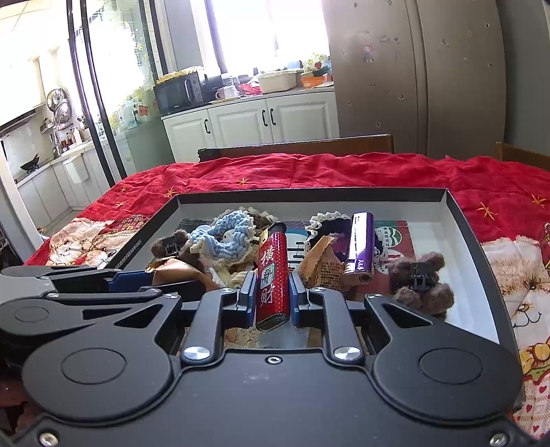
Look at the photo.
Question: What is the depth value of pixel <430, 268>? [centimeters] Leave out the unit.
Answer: 15.3

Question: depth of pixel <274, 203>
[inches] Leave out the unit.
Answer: 11.1

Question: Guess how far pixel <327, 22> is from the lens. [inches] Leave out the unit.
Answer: 35.1

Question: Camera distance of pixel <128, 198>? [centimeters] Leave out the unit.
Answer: 45.5

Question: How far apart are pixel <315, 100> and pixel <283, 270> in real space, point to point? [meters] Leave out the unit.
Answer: 1.538

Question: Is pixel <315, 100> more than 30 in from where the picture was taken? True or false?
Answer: True

